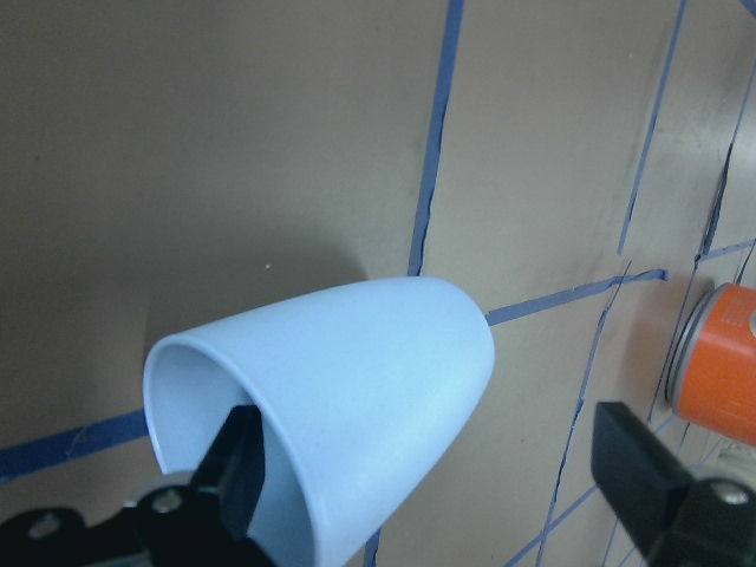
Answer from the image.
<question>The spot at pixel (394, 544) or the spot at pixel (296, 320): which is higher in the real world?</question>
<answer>spot at pixel (296, 320)</answer>
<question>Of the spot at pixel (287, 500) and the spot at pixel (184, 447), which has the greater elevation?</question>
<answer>spot at pixel (287, 500)</answer>
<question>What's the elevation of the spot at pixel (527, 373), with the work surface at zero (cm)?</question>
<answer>0.0</answer>
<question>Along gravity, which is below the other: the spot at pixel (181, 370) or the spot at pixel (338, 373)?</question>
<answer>spot at pixel (181, 370)</answer>
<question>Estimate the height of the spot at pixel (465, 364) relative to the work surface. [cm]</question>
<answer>6.5</answer>
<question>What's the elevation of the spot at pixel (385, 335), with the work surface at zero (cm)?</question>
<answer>5.6</answer>
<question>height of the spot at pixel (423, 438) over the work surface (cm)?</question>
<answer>7.5</answer>
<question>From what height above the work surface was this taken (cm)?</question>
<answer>16.0</answer>
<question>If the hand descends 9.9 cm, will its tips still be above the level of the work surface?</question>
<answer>no</answer>
